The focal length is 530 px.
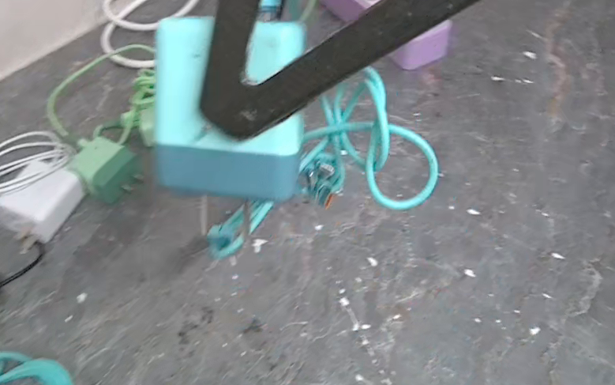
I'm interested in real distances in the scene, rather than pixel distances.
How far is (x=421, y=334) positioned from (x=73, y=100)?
1.225ft

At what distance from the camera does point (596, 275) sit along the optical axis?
0.384m

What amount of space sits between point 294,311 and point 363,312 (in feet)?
0.146

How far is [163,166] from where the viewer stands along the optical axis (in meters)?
0.140

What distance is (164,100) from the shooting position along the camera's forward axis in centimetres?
13.6

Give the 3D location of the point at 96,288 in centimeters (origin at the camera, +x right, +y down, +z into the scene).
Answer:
(-15.4, 6.4, 36.5)

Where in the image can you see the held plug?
(219, 167)

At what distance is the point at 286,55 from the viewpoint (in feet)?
0.453

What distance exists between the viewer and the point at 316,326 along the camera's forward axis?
354 mm

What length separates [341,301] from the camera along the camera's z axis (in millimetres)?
365

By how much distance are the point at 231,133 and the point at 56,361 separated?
27.1cm

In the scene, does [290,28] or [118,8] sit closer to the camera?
[290,28]

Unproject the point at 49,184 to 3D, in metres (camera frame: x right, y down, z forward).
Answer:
(-0.205, -0.006, 0.388)

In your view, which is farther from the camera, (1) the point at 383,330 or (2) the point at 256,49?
(1) the point at 383,330

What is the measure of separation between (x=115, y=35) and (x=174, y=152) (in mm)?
493

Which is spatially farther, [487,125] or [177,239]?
[487,125]

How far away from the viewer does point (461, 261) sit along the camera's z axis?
0.388 meters

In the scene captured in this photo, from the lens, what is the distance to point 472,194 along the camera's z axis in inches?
16.71
